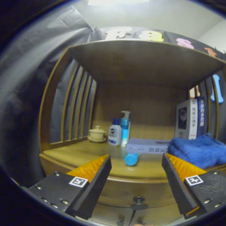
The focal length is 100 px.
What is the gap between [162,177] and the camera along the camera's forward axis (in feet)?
0.51

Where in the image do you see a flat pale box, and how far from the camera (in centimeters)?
[148, 146], 33.5 centimeters

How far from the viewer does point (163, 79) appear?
44.1 cm

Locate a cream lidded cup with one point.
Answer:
(96,134)

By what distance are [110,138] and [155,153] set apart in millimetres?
211

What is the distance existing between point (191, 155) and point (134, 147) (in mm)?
216

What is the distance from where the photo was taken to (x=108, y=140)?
0.46 meters

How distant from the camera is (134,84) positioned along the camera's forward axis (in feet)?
1.85

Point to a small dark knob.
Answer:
[139,201]

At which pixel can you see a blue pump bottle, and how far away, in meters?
(124, 126), 0.461 meters

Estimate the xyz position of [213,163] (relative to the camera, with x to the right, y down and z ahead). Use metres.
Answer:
(0.214, 0.132, 0.115)

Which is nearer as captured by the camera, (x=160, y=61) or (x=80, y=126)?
(x=160, y=61)

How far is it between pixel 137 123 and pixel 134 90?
0.22 meters

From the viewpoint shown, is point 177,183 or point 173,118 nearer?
point 177,183

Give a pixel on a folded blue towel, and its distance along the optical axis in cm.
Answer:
[201, 150], 15.6 cm

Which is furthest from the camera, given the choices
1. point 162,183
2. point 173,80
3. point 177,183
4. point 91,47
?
point 173,80

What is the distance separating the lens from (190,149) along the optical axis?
179mm

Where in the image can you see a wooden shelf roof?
(145, 61)

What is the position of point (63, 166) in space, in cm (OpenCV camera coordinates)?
(-12.8, 13.6, 19.0)

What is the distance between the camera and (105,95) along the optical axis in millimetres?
594

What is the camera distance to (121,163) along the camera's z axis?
241 mm

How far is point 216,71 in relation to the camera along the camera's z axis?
21.9 cm

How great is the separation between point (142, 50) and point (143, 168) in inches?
15.91
